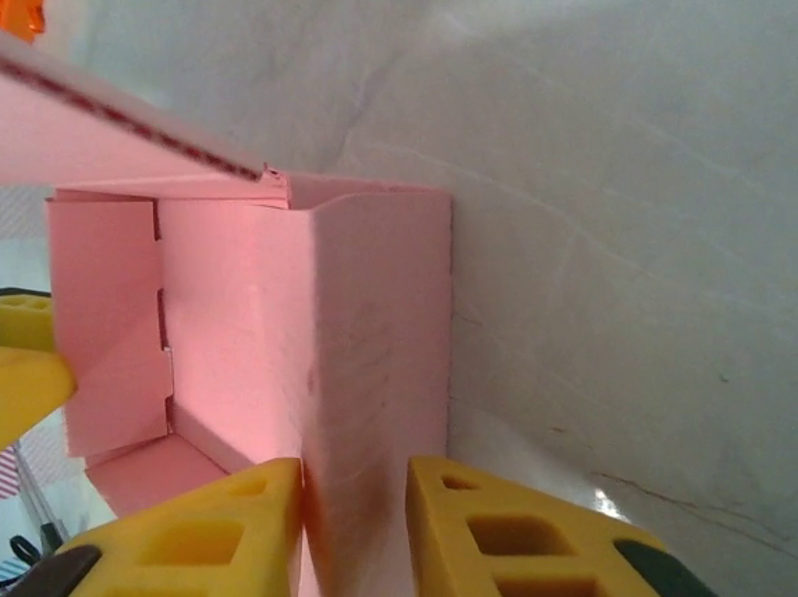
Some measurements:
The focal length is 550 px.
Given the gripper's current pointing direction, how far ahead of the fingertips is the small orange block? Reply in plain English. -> Approximately 305 mm.
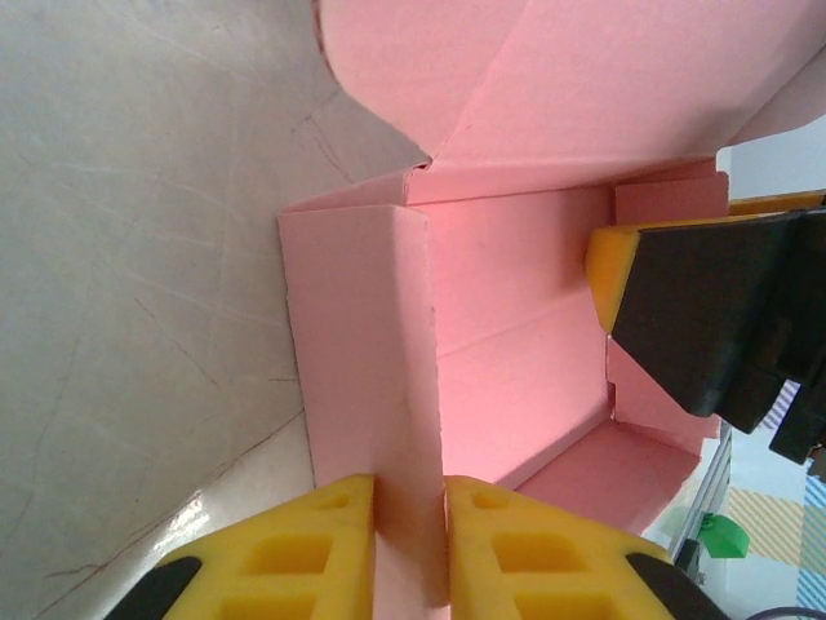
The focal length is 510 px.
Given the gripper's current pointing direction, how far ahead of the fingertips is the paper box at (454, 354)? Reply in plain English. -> Approximately 54 mm.
